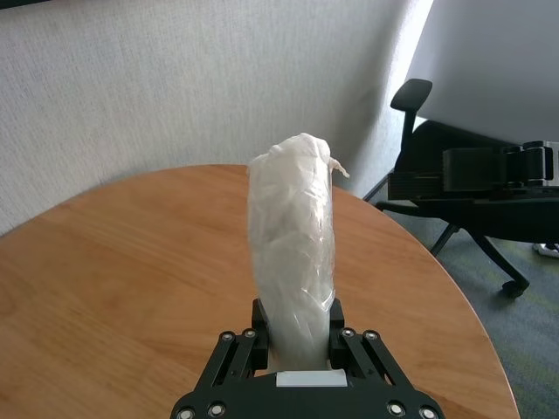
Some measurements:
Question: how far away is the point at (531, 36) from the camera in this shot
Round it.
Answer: roughly 94 cm

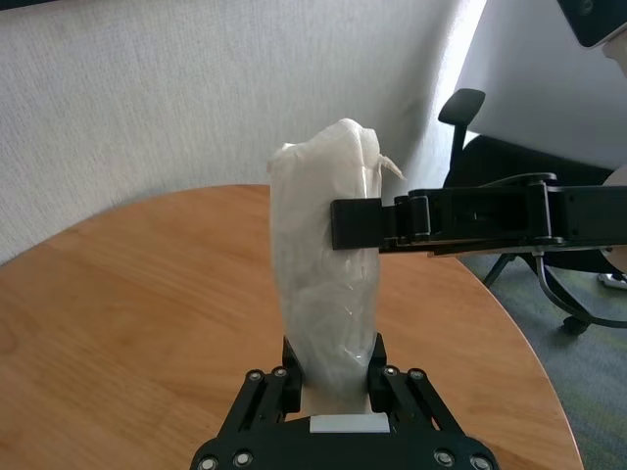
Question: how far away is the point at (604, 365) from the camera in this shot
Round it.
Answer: roughly 120 cm

